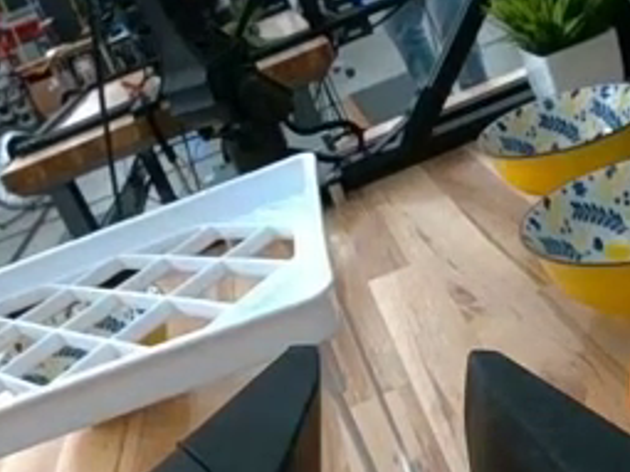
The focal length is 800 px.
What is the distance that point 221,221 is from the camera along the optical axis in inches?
12.55

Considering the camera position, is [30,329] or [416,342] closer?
[30,329]

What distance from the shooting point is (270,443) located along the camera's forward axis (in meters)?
0.075

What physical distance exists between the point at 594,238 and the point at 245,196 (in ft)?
0.757

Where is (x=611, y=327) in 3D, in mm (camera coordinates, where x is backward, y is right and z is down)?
(-414, 155, 48)

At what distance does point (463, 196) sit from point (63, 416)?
48.5cm

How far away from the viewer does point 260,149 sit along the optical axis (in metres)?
0.753

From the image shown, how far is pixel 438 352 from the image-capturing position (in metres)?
0.460

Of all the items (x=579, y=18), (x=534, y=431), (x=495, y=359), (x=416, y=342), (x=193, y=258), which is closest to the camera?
(x=534, y=431)

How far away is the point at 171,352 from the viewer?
21.4 centimetres

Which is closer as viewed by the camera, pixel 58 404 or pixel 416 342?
pixel 58 404

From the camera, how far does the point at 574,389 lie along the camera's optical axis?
0.381 m

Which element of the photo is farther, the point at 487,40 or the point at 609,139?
the point at 487,40

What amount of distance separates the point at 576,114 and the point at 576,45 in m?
0.125

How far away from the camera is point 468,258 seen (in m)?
0.552

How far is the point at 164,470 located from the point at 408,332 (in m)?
0.433

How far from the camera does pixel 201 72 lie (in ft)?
2.268

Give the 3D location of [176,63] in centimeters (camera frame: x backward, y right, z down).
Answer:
(-69.7, -11.9, -14.9)

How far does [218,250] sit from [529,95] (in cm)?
56.6

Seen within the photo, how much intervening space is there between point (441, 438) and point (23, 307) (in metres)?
0.202

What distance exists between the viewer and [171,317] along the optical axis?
24.3cm

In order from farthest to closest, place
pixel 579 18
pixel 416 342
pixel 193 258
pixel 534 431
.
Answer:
pixel 579 18 > pixel 416 342 > pixel 193 258 > pixel 534 431

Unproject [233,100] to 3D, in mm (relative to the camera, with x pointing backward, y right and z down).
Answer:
(-721, -72, -121)
